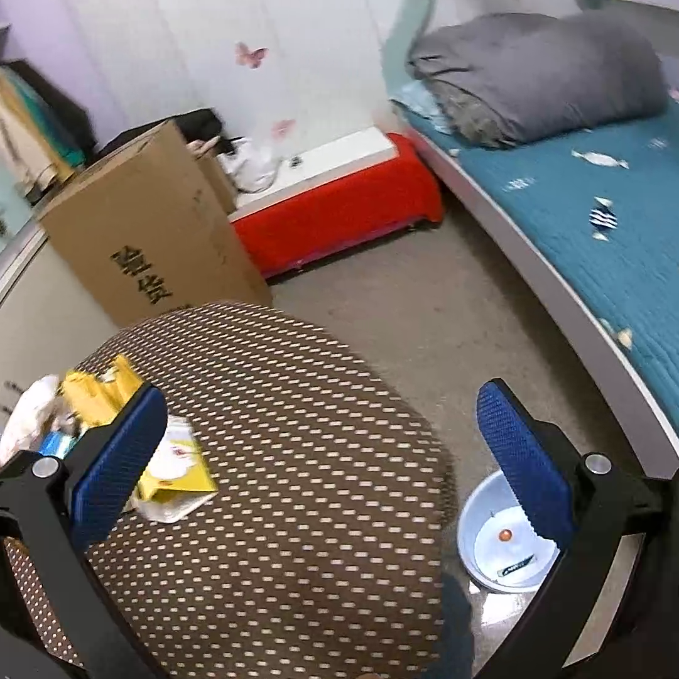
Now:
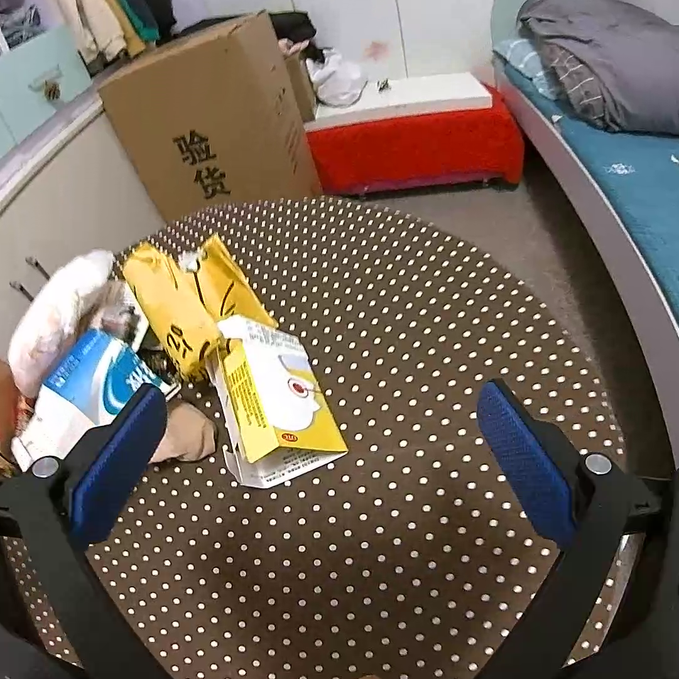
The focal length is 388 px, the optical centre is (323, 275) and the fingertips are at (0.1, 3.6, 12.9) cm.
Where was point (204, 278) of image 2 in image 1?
[120, 385]
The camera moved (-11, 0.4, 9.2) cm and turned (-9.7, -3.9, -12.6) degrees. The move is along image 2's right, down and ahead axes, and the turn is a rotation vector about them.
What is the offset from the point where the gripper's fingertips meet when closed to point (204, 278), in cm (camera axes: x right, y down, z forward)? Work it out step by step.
Same point in image 1: (120, 385)
Lens distortion: too large to triangulate
Depth by eye ≈ 26.2 cm
Right of the camera ≈ -8.3 cm
Down from the camera ≈ 0.2 cm
Offset = (right, down, depth) - fingertips = (-8.3, 0.2, 26.2) - (0.1, 3.6, 12.9) = (-8.4, -3.4, 13.3) cm
Would closing now pinch that exact spot? no
